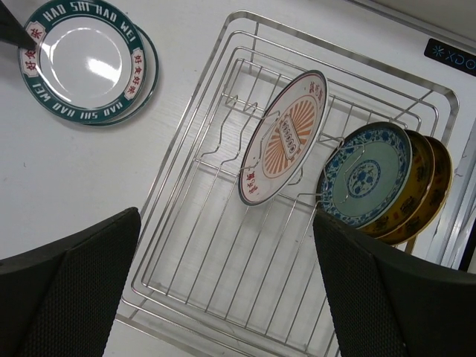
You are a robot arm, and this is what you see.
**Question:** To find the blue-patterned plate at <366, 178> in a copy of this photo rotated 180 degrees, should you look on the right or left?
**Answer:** Left.

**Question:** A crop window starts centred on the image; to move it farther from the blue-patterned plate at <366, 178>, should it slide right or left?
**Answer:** Left.

